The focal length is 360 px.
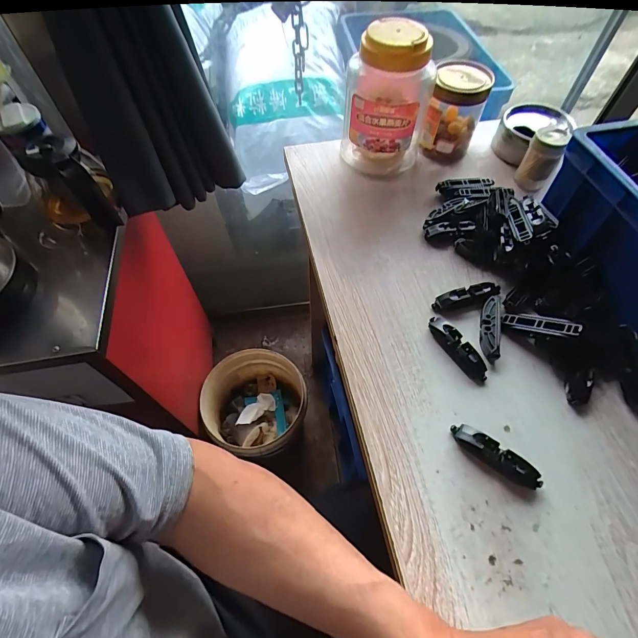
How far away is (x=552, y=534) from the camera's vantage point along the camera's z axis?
30.3cm

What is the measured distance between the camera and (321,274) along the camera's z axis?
0.447m

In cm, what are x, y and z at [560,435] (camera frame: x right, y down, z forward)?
(23.3, 11.3, 34.8)

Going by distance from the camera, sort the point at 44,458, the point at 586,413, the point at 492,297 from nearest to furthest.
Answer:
the point at 44,458, the point at 586,413, the point at 492,297

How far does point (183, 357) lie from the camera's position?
897 millimetres

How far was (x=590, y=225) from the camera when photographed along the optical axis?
398mm

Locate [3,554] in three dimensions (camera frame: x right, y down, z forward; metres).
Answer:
(-0.162, 0.121, 0.184)

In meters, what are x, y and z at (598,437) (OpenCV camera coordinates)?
(0.269, 0.114, 0.345)

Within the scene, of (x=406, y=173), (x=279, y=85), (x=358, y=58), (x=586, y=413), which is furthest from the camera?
(x=279, y=85)

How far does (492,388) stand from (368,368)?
5.08 inches

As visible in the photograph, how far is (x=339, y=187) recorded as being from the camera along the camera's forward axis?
0.534 meters

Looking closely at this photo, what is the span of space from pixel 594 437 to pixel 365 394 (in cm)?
22.1

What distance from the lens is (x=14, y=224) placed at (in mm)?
553

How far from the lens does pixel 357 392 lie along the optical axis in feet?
1.227

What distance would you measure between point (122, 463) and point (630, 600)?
39.9cm

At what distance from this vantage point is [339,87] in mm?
1052

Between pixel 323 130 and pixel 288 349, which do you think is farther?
pixel 288 349

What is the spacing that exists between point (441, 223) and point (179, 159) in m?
0.408

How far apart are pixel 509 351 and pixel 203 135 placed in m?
0.523

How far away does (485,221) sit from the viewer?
0.452 m

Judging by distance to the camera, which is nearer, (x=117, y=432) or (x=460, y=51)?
(x=117, y=432)

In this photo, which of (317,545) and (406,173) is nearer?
(317,545)

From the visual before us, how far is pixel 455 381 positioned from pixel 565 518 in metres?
0.144
